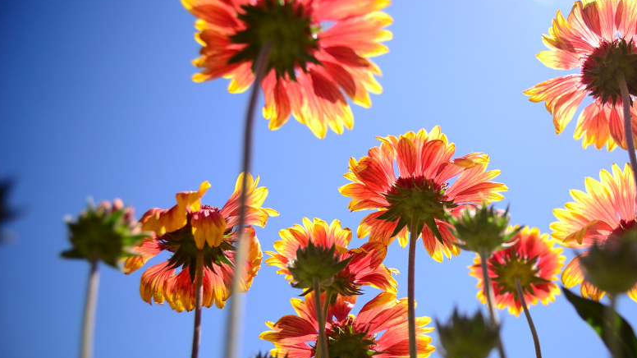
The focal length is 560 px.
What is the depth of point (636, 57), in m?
0.269
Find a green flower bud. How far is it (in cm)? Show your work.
Position in the image: (103, 233)
Endpoints: (61, 253), (139, 226)
Size in the image = √((139 - 61)² + (253 - 226)²) = 83 px
True size ≈ 2.5 cm
Distance = focal length · true size / size in the image = 560 · 2.5 / 83 = 16.9 cm
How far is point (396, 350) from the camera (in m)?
0.294
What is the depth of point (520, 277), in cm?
30.7
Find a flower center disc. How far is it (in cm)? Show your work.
Position in the image: (277, 34)
Endpoints: (236, 15), (317, 50)
Size in the image = √((317 - 236)² + (50 - 15)²) = 88 px
True size ≈ 3.2 cm
Distance = focal length · true size / size in the image = 560 · 3.2 / 88 = 20.4 cm
